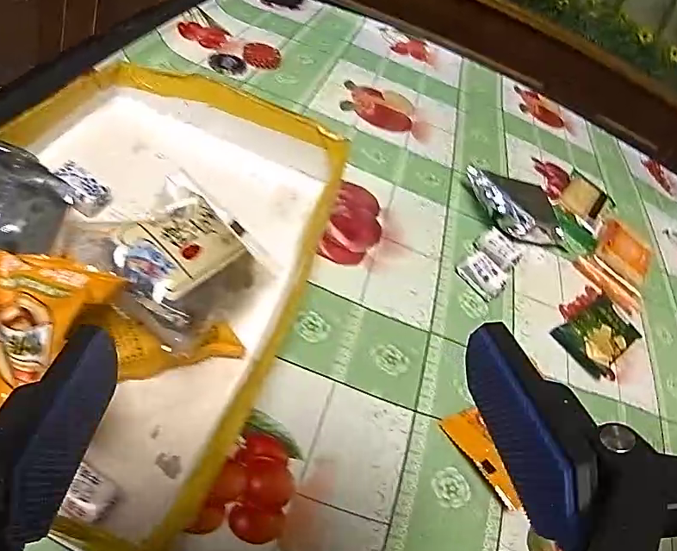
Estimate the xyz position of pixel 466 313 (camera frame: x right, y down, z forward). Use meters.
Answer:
(0.083, 0.026, 0.341)

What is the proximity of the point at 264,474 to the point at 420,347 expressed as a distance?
0.409ft

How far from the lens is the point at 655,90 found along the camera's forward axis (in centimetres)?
120.4

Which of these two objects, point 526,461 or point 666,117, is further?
point 666,117

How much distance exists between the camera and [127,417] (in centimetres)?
21.7

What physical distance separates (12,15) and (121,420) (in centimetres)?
156.0

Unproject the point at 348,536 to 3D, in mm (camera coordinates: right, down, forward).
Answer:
(7, 118, 219)

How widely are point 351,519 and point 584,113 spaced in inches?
54.11

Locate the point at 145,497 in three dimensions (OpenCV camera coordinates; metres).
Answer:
(-0.076, 0.094, 0.196)

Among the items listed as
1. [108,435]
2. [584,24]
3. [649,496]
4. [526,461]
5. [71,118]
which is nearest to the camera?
[649,496]

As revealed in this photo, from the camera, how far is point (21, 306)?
0.565ft

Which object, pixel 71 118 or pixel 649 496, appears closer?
pixel 649 496

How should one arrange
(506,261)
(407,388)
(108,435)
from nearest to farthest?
(108,435) < (407,388) < (506,261)

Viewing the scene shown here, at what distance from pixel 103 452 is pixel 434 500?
15.5cm

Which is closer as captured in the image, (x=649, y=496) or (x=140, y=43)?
(x=649, y=496)

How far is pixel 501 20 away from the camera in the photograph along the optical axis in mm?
1186

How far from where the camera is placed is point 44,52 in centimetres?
131.2

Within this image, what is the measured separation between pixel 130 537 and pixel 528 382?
0.532 feet

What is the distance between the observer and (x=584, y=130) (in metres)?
0.657

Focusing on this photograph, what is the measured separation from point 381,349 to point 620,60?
4.353ft

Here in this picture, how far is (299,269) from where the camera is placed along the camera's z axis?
0.863ft

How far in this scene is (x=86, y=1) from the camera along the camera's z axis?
125.9cm

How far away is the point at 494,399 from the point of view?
106mm
